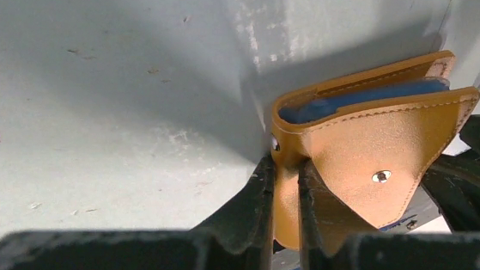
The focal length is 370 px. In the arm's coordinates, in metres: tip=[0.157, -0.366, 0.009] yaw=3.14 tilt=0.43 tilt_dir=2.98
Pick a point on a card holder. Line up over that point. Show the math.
Card holder: at (373, 144)
Spot straight below the gripper: (282, 153)
Error right in the picture ≈ 0.028 m
Error up in the picture ≈ 0.017 m
Picture right, in the arm's axes = (cos(yaw), sin(yaw)) = (cos(3.14), sin(3.14)) = (-1.000, 0.002)
Picture up, in the arm's axes = (-sin(yaw), cos(yaw)) = (-0.002, -1.000)
Move = error right · picture right + error up · picture up = 0.028 · (-1.000, 0.002) + 0.017 · (-0.002, -1.000) = (-0.028, -0.017) m
Goal = tip + move = (0.157, -0.366) + (-0.028, -0.017) = (0.129, -0.383) m
Length of the move = √((-0.028)² + (-0.017)²) = 0.033 m
Already lined up (within 0.02 m)? 0.033 ≥ 0.02, so no
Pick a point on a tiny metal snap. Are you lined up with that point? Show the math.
Tiny metal snap: at (381, 175)
Spot straight below the gripper: (282, 153)
Error right in the picture ≈ 0.035 m
Error up in the picture ≈ -0.007 m
Picture right, in the arm's axes = (cos(yaw), sin(yaw)) = (cos(3.14), sin(3.14)) = (-1.000, 0.002)
Picture up, in the arm's axes = (-sin(yaw), cos(yaw)) = (-0.002, -1.000)
Move = error right · picture right + error up · picture up = 0.035 · (-1.000, 0.002) + (-0.007) · (-0.002, -1.000) = (-0.035, 0.007) m
Goal = tip + move = (0.157, -0.366) + (-0.035, 0.007) = (0.122, -0.359) m
Length of the move = √((-0.035)² + 0.007²) = 0.036 m
Lined up (within 0.02 m)? 0.036 ≥ 0.02, so no
